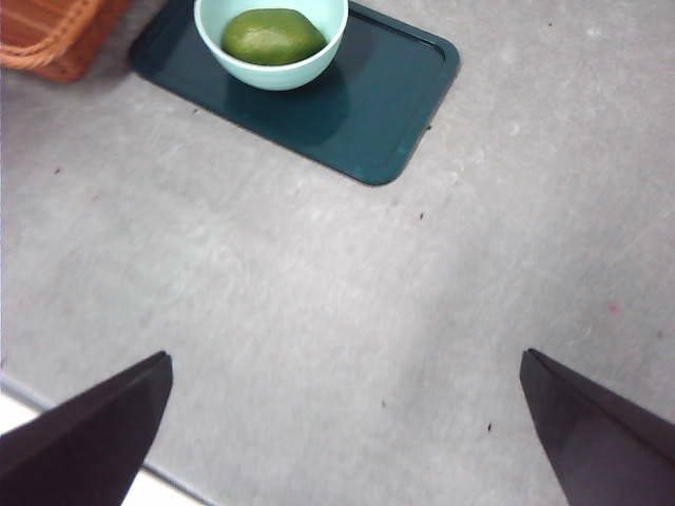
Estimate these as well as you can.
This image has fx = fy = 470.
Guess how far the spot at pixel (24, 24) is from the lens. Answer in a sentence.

The distance from the camera to the spot at pixel (24, 24) comes out to 43.4cm.

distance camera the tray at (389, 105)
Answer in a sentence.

Measured from the camera, the tray at (389, 105) is 42.3cm away.

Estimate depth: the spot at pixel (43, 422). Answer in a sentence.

The z-distance from the camera to the spot at pixel (43, 422) is 8.6cm.

